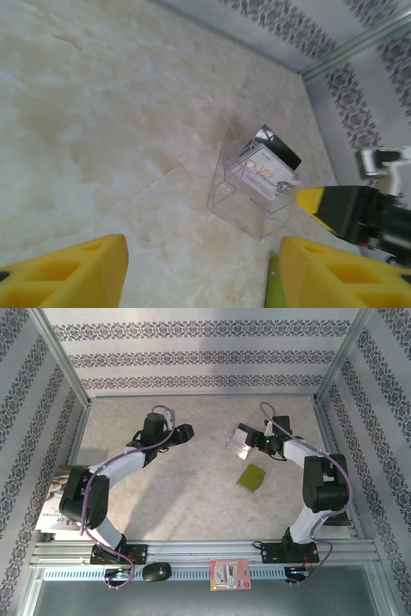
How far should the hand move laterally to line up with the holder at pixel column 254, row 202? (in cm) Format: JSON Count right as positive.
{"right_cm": 7.7}
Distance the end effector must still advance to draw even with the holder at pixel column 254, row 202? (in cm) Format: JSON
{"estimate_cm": 24.2}
